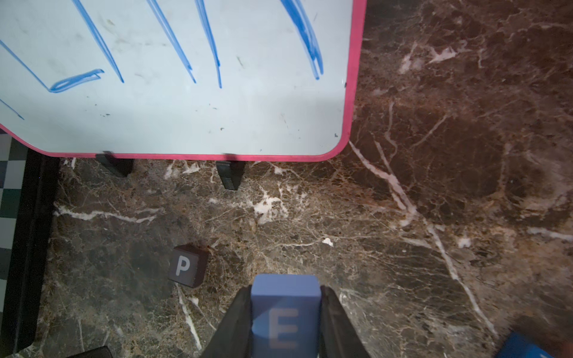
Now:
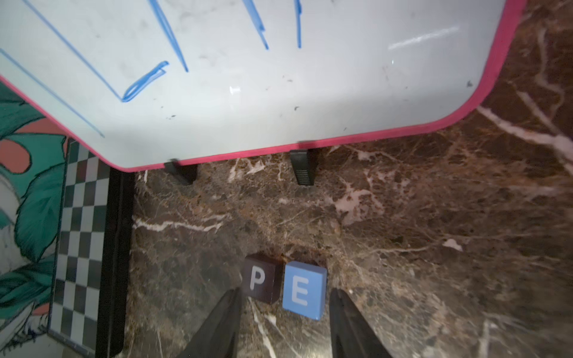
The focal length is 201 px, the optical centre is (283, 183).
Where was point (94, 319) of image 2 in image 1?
[1, 310]
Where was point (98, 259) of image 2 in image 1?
[8, 246]
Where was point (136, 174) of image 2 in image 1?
[62, 158]
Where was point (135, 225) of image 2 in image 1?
[57, 213]
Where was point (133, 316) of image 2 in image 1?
[49, 306]
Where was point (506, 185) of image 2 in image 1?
[361, 203]
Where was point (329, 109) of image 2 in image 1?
[247, 134]
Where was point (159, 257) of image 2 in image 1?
[85, 246]
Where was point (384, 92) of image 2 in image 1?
[284, 130]
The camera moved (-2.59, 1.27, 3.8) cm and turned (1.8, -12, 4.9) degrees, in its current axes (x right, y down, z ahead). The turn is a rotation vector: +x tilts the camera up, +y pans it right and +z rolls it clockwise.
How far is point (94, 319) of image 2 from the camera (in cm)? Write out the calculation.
Same point in image 1: (1, 310)
Lens distortion: small, but non-square pixels can throw off triangulation
Depth ≈ 23.6 cm
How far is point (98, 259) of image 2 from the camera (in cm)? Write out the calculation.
Same point in image 1: (8, 246)
Lens distortion: small
Corrected for the turn = (8, 246) rotated by (-1.8, 12, -4.9) degrees = (106, 256)
Parallax in x = 106 − 98 = 8 px, too small to triangulate
Depth ≈ 24.5 cm
